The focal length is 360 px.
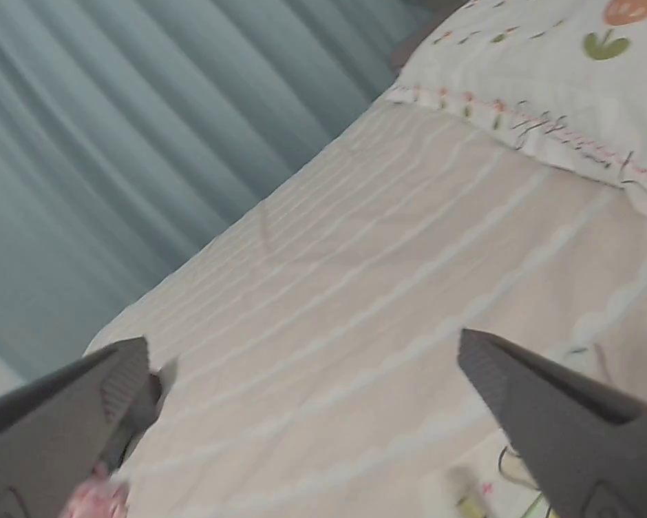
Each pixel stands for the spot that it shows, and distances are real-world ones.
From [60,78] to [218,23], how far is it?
2.371 ft

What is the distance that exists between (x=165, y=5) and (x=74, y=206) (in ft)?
3.19

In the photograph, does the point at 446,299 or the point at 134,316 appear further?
the point at 134,316

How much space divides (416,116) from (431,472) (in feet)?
1.90

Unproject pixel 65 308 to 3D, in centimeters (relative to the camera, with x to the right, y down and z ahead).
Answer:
(-137.3, 33.8, 168.3)

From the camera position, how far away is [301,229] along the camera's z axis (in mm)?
676

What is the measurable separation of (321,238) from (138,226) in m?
1.18

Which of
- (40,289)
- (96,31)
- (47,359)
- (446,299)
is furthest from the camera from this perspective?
(47,359)

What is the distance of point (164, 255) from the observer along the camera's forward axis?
152.0 cm

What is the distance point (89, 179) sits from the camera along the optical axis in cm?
132.0

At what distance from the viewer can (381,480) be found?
0.774 ft

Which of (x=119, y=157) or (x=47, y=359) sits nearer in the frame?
(x=119, y=157)

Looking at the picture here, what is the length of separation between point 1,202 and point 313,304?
1842mm

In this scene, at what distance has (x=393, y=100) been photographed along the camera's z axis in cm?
75.4

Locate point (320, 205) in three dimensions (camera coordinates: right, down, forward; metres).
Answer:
(-0.006, -0.103, 0.691)

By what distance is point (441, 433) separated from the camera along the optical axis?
0.23 m

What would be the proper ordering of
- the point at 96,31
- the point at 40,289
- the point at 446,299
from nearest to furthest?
the point at 446,299 → the point at 96,31 → the point at 40,289

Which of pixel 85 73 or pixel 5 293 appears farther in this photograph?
pixel 5 293

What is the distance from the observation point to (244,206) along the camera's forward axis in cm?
141.8

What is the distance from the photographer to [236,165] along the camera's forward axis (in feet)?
4.35

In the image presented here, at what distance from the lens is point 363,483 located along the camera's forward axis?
0.799 feet

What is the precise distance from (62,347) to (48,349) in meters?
0.14

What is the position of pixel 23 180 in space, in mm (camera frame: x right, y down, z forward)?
(-1405, -284, 1304)
